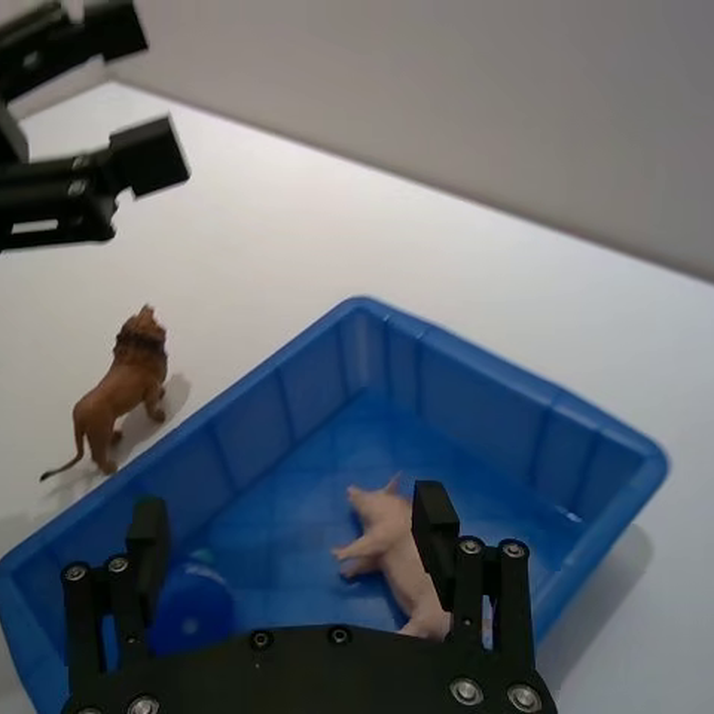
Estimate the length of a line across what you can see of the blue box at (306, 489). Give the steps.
Physical size ≈ 26.9 cm
Edges: (38, 531), (646, 438)
Size in pixels = √((646 − 38)² + (531 − 438)²) = 615 px
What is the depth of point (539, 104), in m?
0.433
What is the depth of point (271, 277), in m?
0.482
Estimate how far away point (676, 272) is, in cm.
41.0
